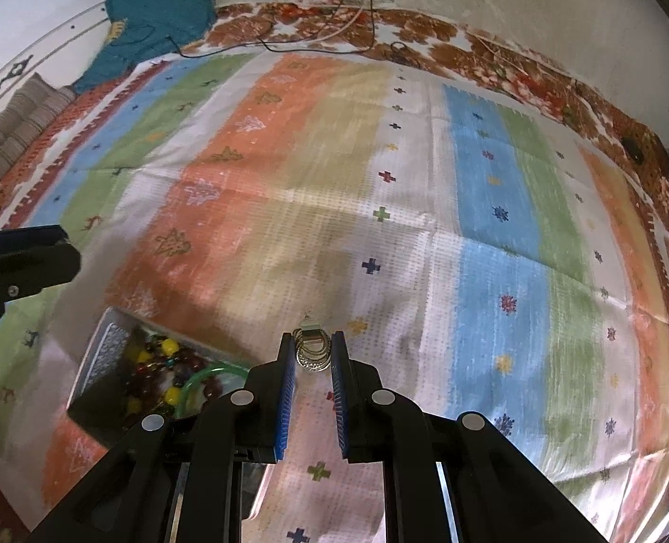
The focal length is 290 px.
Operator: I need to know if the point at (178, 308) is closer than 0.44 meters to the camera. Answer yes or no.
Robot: yes
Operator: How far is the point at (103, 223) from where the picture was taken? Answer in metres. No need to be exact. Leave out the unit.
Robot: 0.26
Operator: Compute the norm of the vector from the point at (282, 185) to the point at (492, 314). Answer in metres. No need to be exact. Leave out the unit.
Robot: 0.25
